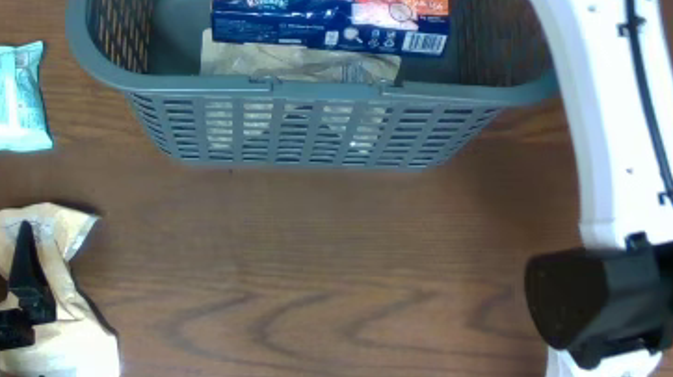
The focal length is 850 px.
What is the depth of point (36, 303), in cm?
70.2
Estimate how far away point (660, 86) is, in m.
0.485
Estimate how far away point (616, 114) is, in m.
0.482
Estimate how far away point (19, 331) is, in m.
0.697
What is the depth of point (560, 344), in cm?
54.8
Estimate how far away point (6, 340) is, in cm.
71.7
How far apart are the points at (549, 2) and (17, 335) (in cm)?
48.0
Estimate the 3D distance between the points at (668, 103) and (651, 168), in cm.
4.0
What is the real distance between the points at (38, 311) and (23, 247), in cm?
5.5
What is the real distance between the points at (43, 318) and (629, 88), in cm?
49.8
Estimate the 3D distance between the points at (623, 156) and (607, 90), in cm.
3.9
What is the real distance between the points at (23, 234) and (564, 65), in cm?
45.4
